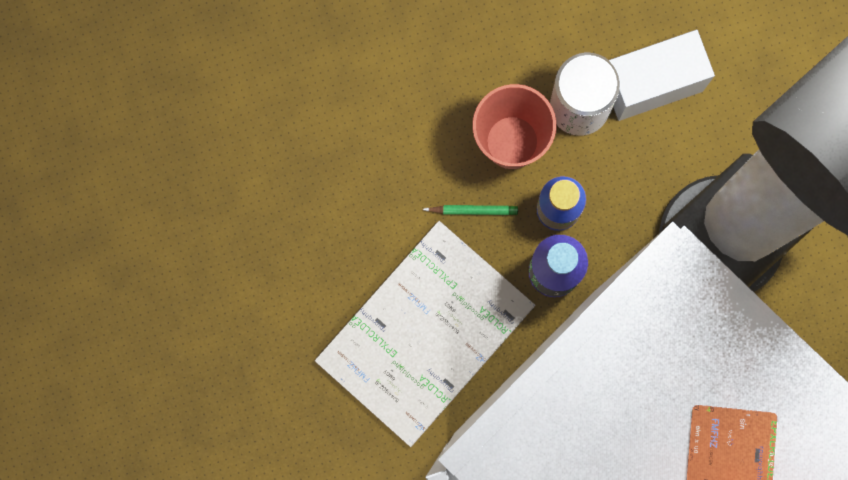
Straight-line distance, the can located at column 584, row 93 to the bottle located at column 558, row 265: 0.2 m.
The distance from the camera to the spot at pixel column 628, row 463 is 0.9 m.
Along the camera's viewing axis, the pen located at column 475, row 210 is 1.6 m out.
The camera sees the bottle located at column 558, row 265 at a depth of 1.4 m.
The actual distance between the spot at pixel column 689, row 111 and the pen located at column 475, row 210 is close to 0.3 m.
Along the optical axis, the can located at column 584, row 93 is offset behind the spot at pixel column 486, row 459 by 0.5 m.
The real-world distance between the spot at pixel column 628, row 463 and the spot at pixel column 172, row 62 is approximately 0.9 m.
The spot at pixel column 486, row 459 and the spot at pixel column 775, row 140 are 0.3 m apart.
